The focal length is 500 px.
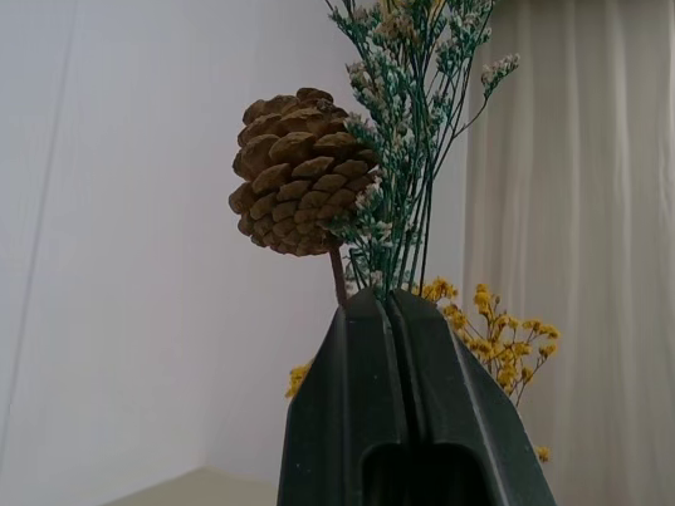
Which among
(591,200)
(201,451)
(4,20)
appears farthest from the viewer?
(591,200)

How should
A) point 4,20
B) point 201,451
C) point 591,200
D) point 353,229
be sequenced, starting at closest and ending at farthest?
point 353,229 → point 4,20 → point 201,451 → point 591,200

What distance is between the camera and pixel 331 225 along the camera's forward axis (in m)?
0.11

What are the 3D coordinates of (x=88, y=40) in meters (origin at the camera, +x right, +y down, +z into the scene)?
(-0.324, -0.277, 0.639)

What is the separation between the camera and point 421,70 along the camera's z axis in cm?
10.9

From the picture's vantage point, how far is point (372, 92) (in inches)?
4.44

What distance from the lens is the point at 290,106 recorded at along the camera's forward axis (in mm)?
127

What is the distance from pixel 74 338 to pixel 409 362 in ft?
2.19

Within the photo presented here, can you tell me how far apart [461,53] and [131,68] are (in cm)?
71.3

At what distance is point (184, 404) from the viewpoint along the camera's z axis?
33.02 inches

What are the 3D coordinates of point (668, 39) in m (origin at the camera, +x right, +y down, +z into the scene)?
(0.931, -0.603, 1.400)

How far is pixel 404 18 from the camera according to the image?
0.360 feet

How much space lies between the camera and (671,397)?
49.19 inches

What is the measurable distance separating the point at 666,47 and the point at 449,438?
1.73 metres

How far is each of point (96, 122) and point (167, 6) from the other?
0.801ft

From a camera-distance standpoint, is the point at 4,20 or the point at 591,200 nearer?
the point at 4,20

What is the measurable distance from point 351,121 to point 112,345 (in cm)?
68.1

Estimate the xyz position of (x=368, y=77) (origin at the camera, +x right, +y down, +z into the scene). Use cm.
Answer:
(0.7, -4.0, 11.4)

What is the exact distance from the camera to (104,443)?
680mm

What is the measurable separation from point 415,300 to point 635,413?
4.827 ft

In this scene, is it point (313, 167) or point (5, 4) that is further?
point (5, 4)

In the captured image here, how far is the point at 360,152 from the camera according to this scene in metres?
0.11
